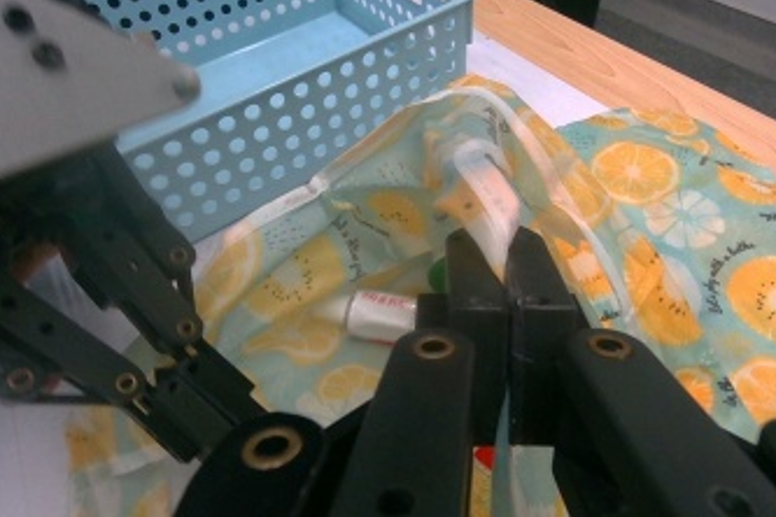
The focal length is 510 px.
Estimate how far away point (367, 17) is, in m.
0.438
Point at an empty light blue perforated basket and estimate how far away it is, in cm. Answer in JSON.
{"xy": [301, 87], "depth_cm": 28.0}
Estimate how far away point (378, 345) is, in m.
0.241
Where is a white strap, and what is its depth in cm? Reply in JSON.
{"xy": [499, 192], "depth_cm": 11.3}
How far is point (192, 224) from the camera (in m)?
0.296
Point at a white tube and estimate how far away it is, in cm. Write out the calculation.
Position in the image: (381, 313)
Opposite edges: (362, 339), (370, 291)
Size in the image = √((370 − 362)² + (339 − 291)²) = 49 px
True size ≈ 2.3 cm
Distance from the camera = focal length × true size / size in the image = 510 × 2.3 / 49 = 23.9 cm
